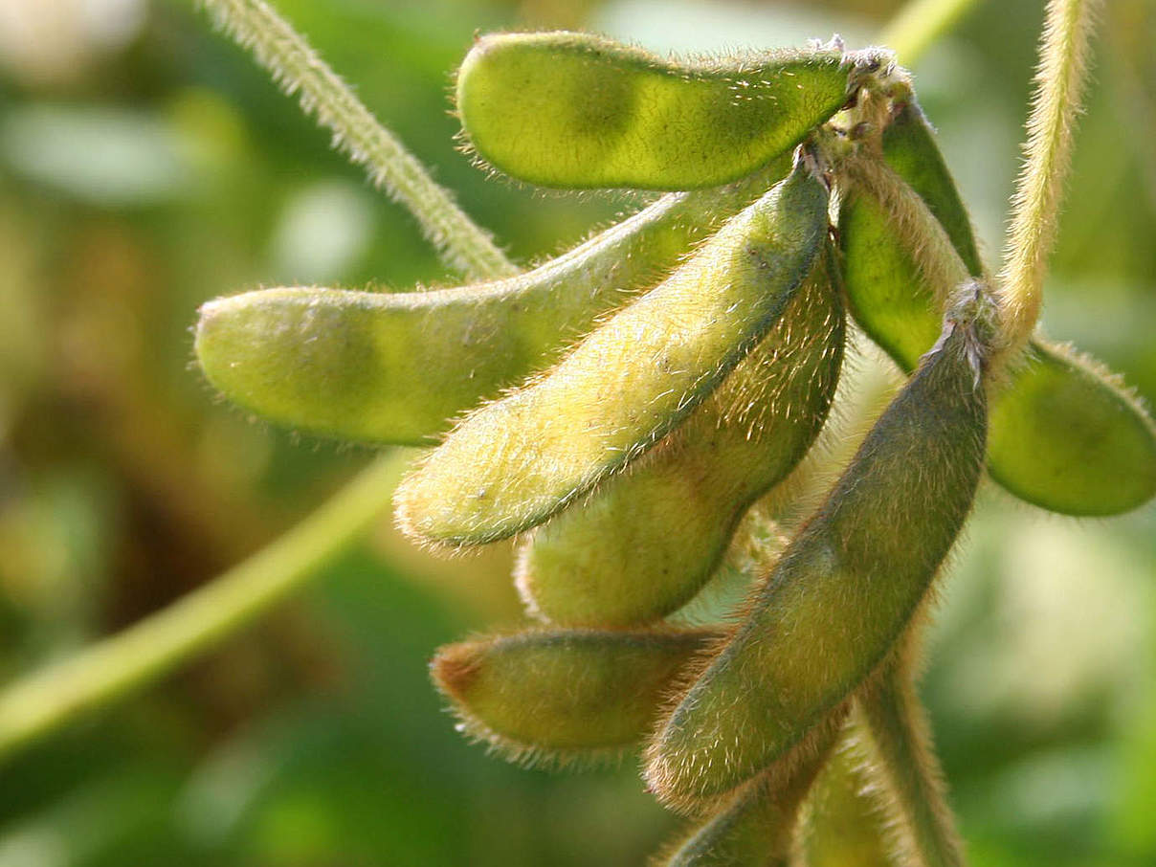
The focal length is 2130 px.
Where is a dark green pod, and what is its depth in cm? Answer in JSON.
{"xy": [440, 327], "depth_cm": 17.5}
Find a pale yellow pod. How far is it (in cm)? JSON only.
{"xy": [621, 378], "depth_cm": 15.7}
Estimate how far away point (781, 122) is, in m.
0.162
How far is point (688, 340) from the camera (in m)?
0.157
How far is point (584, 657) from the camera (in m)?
0.173
